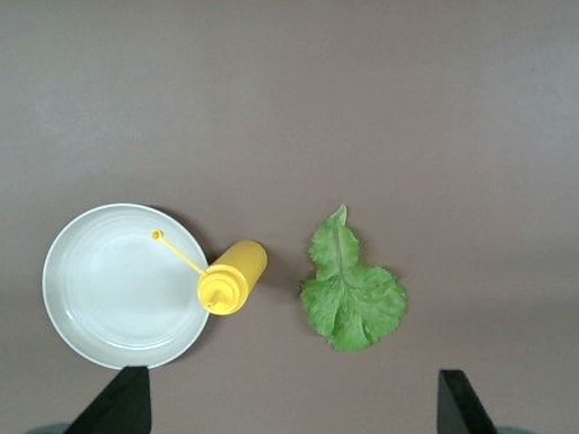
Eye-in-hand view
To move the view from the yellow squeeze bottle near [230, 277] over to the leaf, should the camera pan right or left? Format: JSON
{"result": "right"}

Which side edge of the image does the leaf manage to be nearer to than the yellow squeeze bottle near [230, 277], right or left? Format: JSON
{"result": "right"}

